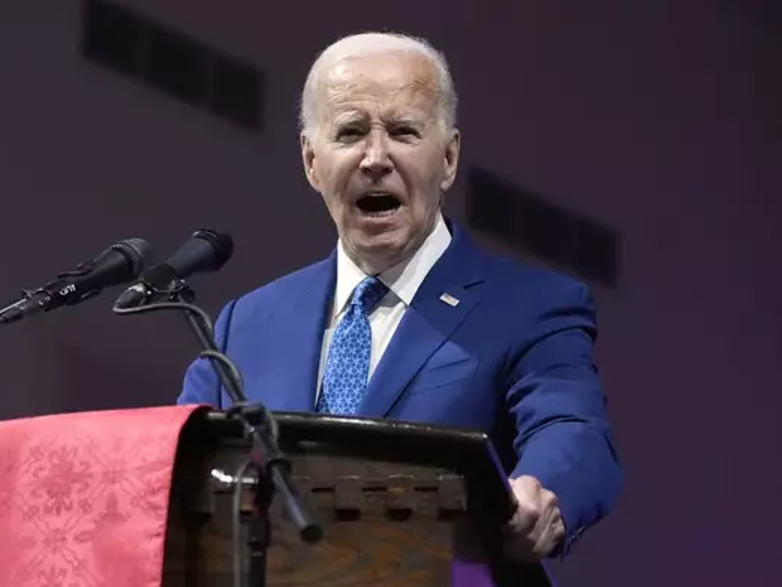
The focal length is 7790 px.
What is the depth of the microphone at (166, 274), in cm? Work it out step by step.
Edges: (124, 309), (220, 232)
True size across the line of sight ≈ 12.1 cm
Size in the image = √((220 - 124)² + (309 - 232)²) = 123 px
Depth = focal length × true size / size in the image = 7790 × 12.1 / 123 = 766.3 cm
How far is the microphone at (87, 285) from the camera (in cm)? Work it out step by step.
Edges: (6, 320), (151, 247)
True size across the line of sight ≈ 16.2 cm
Size in the image = √((151 - 6)² + (320 - 247)²) = 162 px
Depth = focal length × true size / size in the image = 7790 × 16.2 / 162 = 779.0 cm
